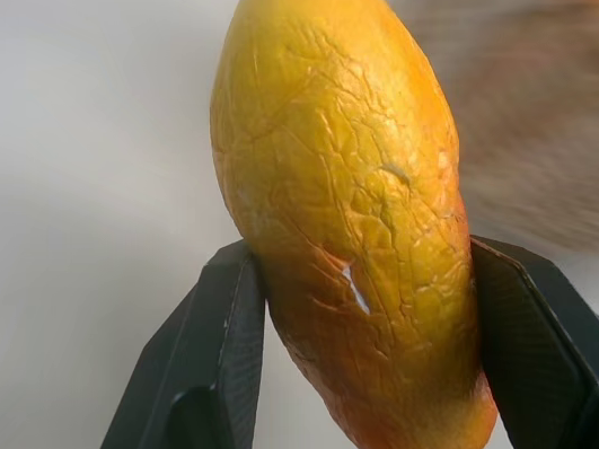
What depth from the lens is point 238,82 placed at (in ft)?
0.24

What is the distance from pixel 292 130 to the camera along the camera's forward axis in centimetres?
6.8

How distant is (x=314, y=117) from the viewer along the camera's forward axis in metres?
0.07

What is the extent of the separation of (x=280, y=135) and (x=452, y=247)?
34 mm

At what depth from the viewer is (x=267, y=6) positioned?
7.1cm

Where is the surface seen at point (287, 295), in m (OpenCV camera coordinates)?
(-0.002, 0.012, 0.076)

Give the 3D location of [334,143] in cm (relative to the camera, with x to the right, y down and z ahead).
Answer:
(0.5, -1.2, 6.7)

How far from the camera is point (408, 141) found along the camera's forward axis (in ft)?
0.23

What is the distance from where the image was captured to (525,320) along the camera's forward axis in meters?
0.07

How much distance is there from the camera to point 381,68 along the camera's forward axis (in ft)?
0.23

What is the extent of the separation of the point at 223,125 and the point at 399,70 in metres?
0.03

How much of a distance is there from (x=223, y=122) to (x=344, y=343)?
1.66 inches

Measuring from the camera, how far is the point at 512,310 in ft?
0.23

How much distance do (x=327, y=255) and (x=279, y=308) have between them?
0.02m

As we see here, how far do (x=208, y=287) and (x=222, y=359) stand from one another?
0.040ft

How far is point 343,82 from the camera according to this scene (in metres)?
0.07

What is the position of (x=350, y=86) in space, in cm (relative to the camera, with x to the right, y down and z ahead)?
(0.8, -2.1, 6.7)
